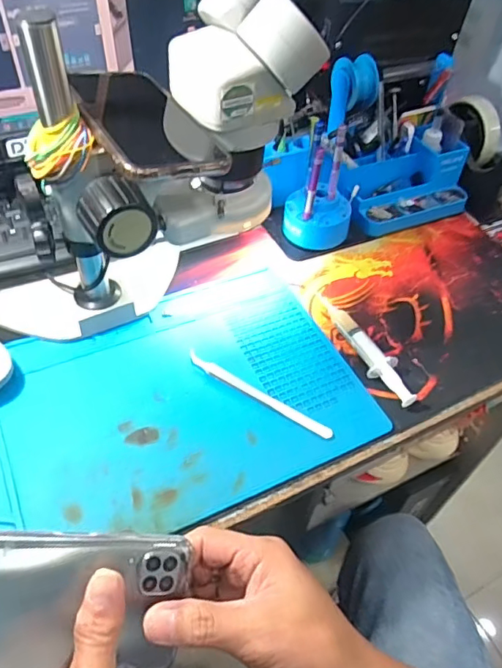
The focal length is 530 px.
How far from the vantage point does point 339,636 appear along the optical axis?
0.915 ft

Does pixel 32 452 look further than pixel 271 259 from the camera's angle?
No

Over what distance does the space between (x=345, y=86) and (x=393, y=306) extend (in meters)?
0.25

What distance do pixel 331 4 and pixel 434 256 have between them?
0.30 metres

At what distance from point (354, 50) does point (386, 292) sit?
0.27 m

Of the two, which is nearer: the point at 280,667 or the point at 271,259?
the point at 280,667

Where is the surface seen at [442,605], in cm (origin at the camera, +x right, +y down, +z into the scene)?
(19.2, 27.2, 52.9)

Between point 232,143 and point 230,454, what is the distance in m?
0.26

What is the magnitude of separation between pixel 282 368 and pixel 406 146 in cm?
34.2

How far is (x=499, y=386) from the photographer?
506 mm

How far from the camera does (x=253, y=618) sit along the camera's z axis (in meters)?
0.28

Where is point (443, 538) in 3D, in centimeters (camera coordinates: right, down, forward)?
(40.5, 43.1, 111.2)

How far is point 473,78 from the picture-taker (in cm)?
72.9

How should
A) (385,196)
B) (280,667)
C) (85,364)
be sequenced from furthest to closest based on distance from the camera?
(385,196)
(85,364)
(280,667)

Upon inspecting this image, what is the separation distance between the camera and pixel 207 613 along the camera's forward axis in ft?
0.91

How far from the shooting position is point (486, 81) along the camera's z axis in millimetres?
712

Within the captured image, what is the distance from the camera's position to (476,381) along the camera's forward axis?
0.51 meters

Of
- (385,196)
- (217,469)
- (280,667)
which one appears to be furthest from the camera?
(385,196)

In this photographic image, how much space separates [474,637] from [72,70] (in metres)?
0.65

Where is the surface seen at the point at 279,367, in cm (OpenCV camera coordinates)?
(2.7, 3.2, 50.0)

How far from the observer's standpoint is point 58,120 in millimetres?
374

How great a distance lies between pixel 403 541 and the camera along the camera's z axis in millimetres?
595

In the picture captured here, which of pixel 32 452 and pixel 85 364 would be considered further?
pixel 85 364
